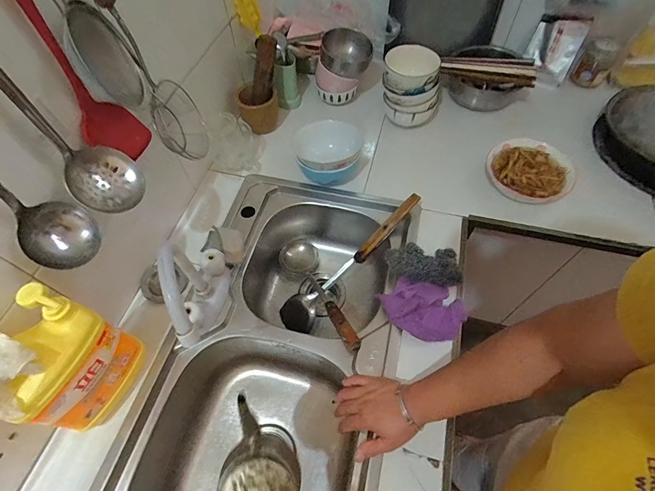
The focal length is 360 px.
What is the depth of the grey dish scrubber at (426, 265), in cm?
66.2
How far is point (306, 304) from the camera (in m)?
0.720
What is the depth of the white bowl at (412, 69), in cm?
79.4
